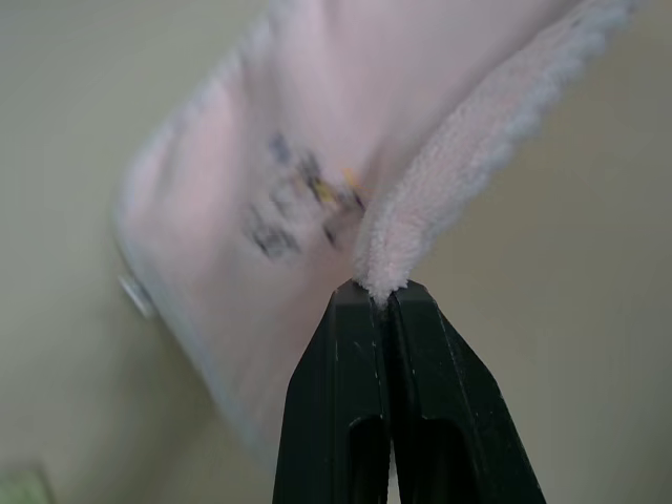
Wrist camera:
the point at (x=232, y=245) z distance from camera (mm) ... 186
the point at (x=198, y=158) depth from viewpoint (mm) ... 204
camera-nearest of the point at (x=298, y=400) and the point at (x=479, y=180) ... point at (x=298, y=400)
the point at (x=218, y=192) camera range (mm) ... 196
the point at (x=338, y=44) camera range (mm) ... 208
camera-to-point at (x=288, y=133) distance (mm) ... 197
